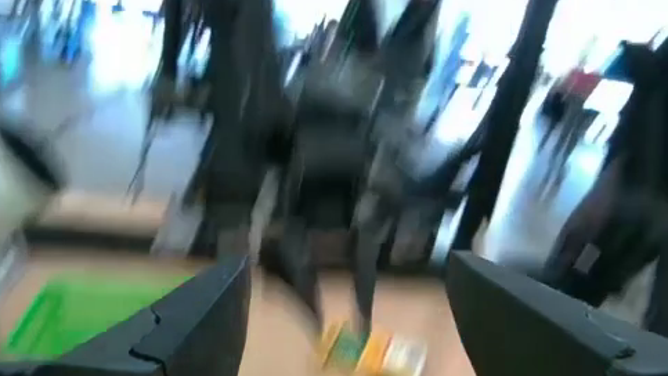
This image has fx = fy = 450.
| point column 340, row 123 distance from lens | 15.1 in |
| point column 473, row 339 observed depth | 3.7 in |
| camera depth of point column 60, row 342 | 17.4 in |
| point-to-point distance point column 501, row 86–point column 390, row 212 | 11.9 in |
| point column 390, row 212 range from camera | 14.4 in |
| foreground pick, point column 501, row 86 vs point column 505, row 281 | point column 505, row 281 |
